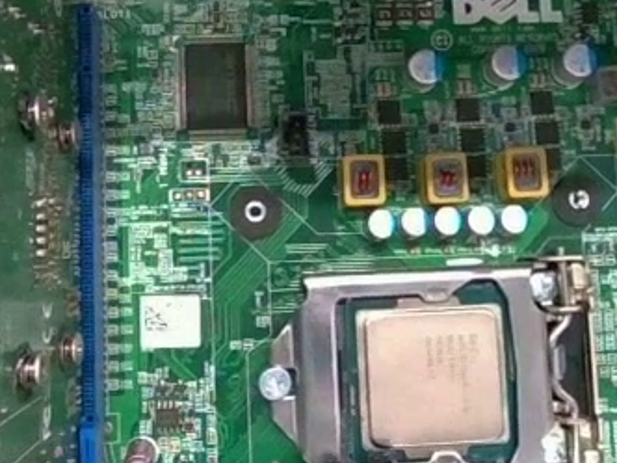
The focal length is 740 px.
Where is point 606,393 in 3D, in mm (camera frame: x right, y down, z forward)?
(68, 37, 174)

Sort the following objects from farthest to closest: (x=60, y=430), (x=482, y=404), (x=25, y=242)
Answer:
(x=482, y=404) → (x=60, y=430) → (x=25, y=242)

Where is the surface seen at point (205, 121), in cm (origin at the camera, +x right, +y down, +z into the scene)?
(-2.4, -2.5, 16.6)

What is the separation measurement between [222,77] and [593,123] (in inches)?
3.48

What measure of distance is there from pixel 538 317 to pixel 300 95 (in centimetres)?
7.4

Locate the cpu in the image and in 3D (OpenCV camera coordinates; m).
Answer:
(432, 382), at (0.027, 0.032, 0.164)

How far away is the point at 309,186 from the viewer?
169 millimetres

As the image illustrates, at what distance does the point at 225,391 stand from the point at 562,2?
0.12m

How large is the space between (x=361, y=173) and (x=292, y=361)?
0.146 feet

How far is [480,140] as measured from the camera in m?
0.17

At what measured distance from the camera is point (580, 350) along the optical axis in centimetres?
17.1

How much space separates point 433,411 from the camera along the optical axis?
16.4 cm

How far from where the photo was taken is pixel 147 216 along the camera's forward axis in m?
0.17

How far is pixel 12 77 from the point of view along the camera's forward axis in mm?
111

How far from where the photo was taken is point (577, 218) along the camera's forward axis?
0.17 m

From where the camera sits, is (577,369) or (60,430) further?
(577,369)

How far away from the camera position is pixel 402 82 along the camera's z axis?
171 millimetres
